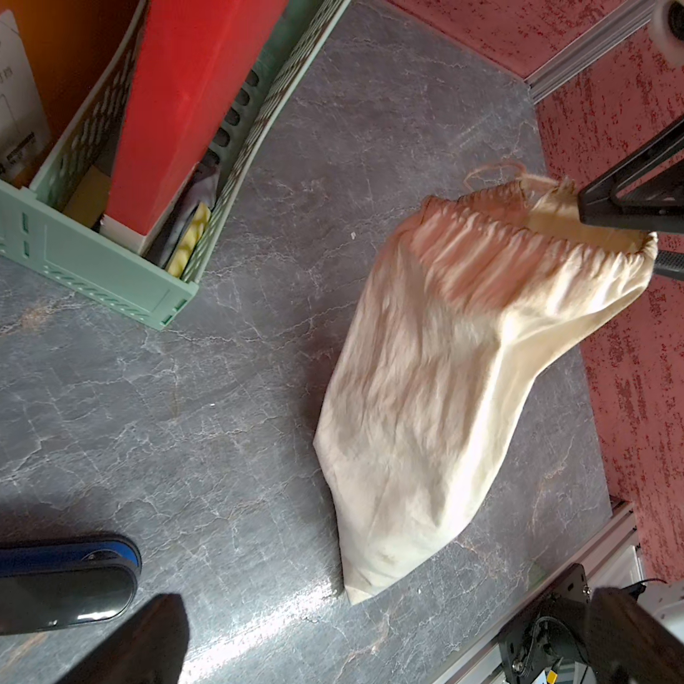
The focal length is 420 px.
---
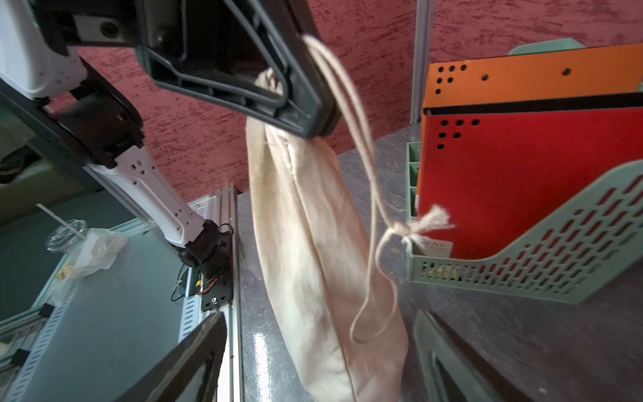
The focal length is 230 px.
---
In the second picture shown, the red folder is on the right.
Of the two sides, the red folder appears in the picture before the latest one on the left.
